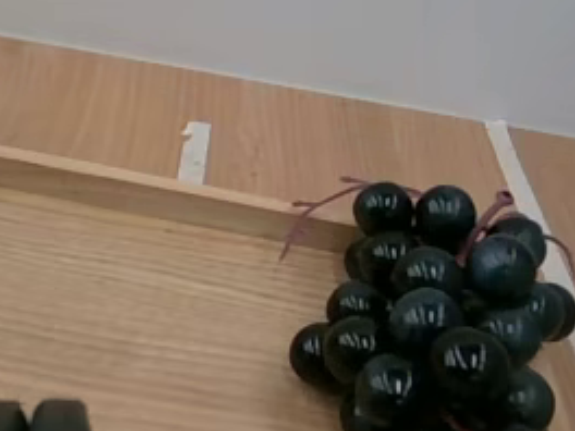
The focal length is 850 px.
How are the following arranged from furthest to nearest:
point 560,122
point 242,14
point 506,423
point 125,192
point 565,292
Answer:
1. point 560,122
2. point 242,14
3. point 125,192
4. point 565,292
5. point 506,423

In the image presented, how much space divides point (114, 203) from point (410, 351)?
5.72 inches

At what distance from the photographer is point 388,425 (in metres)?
0.246

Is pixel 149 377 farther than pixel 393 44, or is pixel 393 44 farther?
pixel 393 44

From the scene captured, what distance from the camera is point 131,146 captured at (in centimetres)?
40.4

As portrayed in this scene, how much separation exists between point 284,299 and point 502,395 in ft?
0.341

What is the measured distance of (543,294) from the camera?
0.956 feet

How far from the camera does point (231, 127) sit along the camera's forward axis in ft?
1.443

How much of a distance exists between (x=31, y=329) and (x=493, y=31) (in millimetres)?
305

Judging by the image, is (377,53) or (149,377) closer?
(149,377)

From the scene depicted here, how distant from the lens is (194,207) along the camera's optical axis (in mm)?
345

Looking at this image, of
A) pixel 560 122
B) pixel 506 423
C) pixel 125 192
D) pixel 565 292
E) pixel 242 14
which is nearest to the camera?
pixel 506 423

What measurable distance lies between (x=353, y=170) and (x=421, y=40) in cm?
9.3

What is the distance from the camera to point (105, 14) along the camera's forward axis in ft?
1.515

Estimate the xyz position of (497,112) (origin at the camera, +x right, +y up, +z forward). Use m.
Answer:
(0.115, 0.058, 0.502)

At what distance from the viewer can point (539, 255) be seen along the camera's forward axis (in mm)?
307

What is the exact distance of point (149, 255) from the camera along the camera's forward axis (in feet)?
1.076

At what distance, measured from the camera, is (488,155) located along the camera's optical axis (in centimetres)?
47.3

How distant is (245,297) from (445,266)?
0.079 meters

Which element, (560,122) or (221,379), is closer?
(221,379)

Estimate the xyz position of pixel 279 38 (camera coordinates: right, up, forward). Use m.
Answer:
(-0.005, 0.098, 0.473)

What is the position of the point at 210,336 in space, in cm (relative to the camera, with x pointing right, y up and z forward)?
(-2.8, -4.3, 30.1)

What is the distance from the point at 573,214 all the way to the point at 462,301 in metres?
0.184
